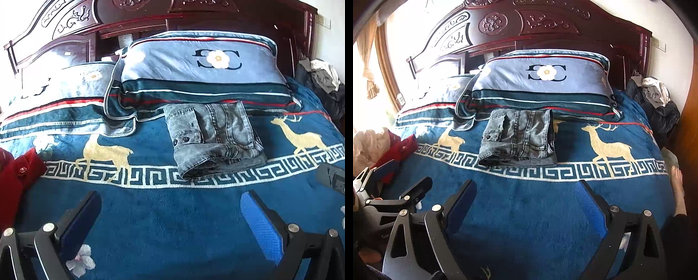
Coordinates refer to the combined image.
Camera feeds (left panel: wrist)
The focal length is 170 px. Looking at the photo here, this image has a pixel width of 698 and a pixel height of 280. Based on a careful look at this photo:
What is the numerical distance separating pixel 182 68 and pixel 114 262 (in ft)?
1.914

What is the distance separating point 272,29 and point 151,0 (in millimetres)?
656

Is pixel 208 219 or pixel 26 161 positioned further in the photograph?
pixel 26 161

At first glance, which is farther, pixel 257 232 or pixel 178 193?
pixel 178 193

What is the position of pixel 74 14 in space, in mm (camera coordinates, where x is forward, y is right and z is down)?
(652, -576, -744)

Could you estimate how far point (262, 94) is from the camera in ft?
1.666

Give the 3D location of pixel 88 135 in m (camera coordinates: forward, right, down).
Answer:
(0.475, -0.261, -0.016)

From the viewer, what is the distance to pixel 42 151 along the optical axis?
435 millimetres

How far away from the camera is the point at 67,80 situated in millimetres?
506

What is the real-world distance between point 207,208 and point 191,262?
0.350 feet

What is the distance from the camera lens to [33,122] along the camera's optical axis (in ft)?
1.590

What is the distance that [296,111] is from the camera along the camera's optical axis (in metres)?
0.492

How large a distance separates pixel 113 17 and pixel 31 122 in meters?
0.692

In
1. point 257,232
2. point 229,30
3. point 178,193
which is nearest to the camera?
point 257,232

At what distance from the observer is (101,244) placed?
0.232 m

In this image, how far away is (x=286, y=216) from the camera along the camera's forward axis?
0.246 m

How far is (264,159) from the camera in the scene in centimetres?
35.0
